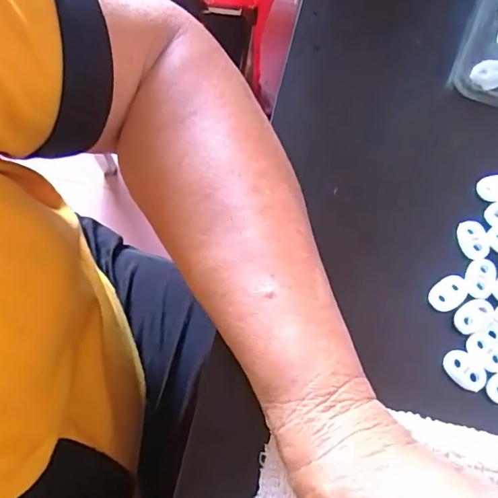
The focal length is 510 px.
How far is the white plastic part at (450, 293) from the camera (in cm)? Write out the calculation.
Endpoints: (428, 294), (468, 294)
Real size ≈ 2.2 cm
Apparent size = 468 - 428 = 40 px
Distance from the camera = focal length * real size / apparent size = 510 * 2.2 / 40 = 28.1 cm
